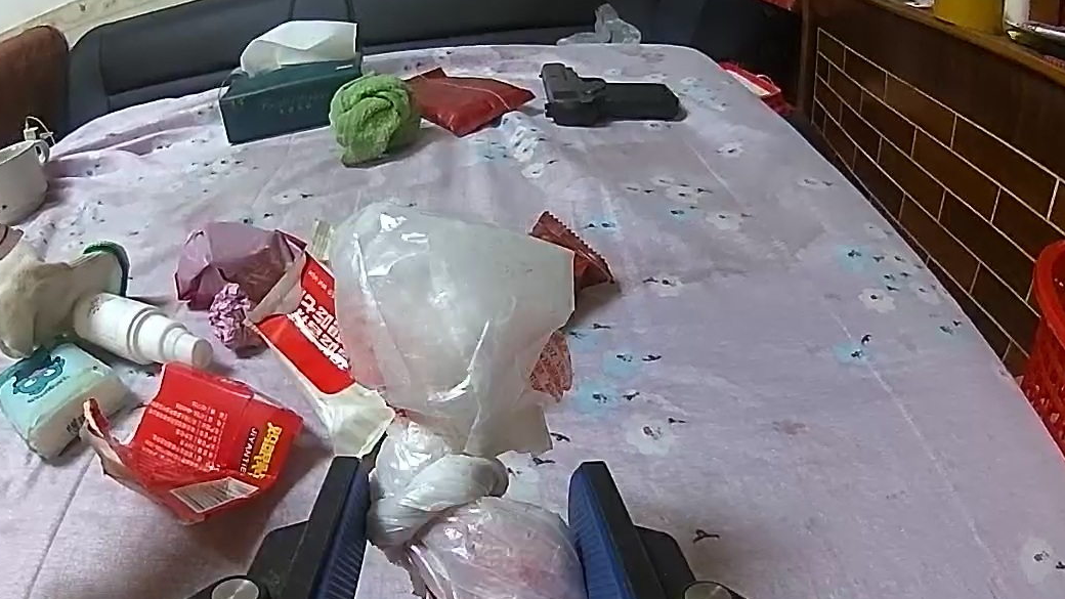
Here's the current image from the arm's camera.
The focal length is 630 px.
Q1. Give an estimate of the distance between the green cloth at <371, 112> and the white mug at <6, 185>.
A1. As the crow flies, the green cloth at <371, 112> to the white mug at <6, 185> is 0.375 meters.

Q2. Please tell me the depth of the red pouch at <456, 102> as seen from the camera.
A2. The distance between the lens and the red pouch at <456, 102> is 0.539 meters.

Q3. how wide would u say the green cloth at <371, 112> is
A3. To fit around the green cloth at <371, 112>, the fingers should spread 0.067 meters.

